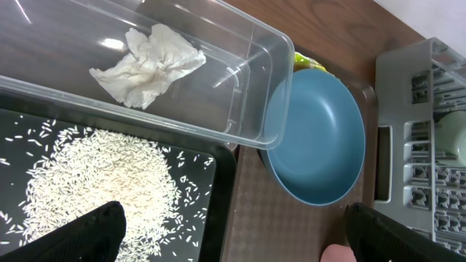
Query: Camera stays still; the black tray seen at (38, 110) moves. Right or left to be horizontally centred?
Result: right
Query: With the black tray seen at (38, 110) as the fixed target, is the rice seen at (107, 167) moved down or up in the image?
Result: up
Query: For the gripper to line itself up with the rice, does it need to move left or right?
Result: left
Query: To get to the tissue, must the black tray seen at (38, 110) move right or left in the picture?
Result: right
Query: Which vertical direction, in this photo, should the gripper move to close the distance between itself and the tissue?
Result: up
